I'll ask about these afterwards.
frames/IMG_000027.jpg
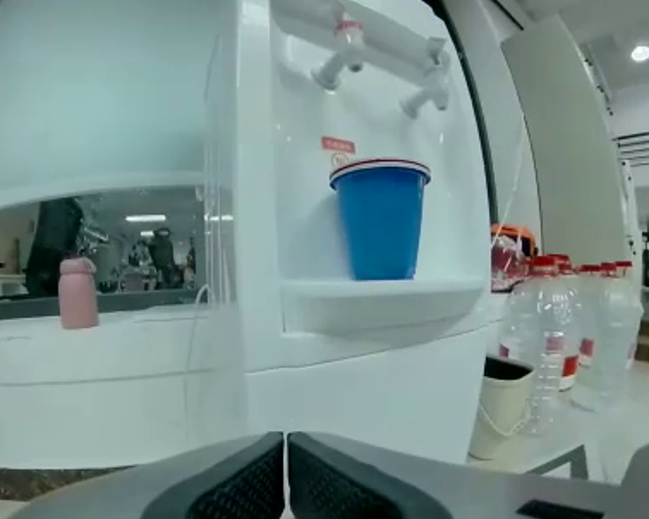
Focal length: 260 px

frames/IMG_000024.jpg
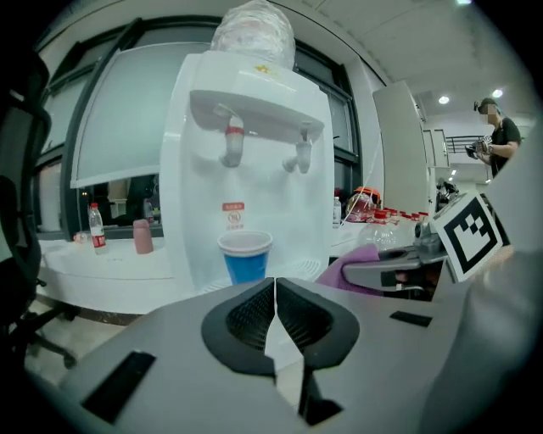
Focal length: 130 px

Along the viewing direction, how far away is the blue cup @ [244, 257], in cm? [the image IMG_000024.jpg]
Approximately 14.1 centimeters.
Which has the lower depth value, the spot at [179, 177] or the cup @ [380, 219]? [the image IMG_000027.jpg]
The cup @ [380, 219].
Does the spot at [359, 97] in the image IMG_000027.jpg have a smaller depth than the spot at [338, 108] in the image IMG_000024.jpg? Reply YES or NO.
YES.
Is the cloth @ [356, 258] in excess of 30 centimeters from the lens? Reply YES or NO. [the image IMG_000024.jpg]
NO.
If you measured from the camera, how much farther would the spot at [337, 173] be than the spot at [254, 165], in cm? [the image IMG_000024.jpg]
Approximately 119.2 centimeters.
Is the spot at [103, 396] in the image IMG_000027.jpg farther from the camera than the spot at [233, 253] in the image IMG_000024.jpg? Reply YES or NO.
YES.
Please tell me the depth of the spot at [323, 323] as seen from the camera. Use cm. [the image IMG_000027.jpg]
Approximately 17.0 centimeters.
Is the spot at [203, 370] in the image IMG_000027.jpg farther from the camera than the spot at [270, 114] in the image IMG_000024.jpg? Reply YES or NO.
YES.
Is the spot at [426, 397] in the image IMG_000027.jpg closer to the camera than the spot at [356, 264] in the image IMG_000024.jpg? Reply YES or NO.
NO.
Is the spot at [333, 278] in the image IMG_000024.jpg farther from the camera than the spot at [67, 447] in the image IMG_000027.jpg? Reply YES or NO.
NO.
